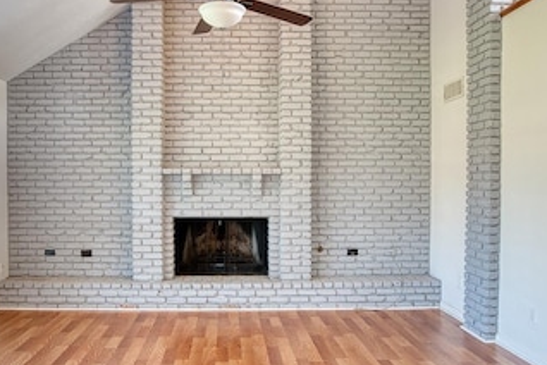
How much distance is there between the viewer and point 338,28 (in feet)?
18.7

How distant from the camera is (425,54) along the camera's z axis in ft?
18.9

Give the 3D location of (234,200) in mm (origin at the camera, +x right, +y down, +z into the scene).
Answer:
(-465, 207, 5612)

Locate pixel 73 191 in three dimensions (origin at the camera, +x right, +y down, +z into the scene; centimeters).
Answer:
(-232, 11, 548)

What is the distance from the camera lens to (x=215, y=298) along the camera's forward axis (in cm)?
523

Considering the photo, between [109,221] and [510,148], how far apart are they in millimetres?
4080

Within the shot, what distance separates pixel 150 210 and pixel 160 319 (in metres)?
1.18

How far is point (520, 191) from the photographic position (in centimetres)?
405

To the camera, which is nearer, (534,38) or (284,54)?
(534,38)

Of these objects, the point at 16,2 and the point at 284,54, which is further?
the point at 284,54

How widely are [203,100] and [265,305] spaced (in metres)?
2.38

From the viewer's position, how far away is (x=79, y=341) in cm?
409

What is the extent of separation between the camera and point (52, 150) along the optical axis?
17.8ft

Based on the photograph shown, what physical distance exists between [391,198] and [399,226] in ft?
1.08

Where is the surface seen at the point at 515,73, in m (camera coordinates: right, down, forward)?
(1.87, -0.86, 4.10)

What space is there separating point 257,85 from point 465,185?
242 centimetres

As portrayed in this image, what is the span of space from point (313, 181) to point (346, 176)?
38 cm

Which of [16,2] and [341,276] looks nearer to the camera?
[16,2]

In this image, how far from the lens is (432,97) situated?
5702mm

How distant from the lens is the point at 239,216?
18.4 ft

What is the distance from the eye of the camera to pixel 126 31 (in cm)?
554
